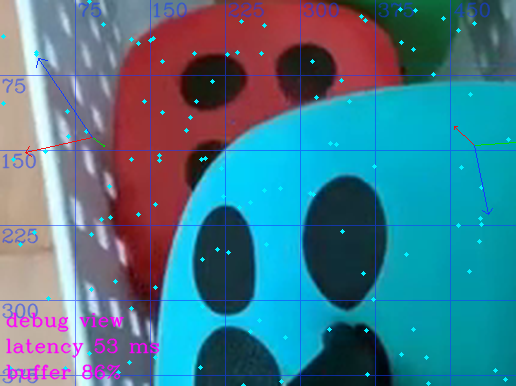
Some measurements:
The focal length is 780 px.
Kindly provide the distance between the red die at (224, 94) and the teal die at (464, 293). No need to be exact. about 0.14 m
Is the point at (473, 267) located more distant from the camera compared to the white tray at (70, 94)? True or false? false
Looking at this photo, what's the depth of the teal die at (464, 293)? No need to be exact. about 0.09 m
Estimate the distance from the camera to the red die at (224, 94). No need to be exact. about 0.22 m
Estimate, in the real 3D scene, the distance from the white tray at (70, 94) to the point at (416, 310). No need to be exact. about 0.14 m
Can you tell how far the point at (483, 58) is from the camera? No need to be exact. about 0.29 m
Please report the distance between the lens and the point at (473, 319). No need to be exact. about 0.09 m
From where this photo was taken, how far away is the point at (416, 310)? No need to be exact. about 0.09 m
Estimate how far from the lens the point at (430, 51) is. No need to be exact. about 0.25 m
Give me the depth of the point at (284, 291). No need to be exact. about 0.11 m
